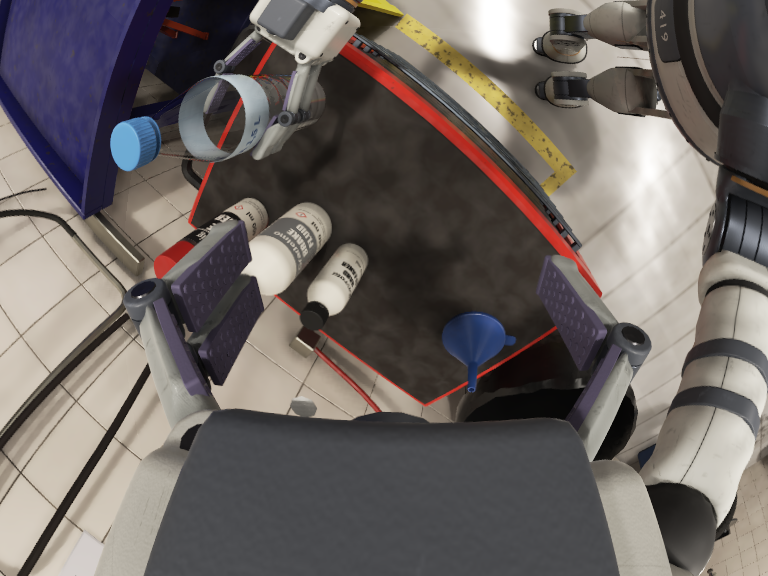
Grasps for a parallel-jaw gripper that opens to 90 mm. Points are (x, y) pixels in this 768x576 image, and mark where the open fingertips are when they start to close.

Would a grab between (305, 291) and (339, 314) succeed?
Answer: Yes

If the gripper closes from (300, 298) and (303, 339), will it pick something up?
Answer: No

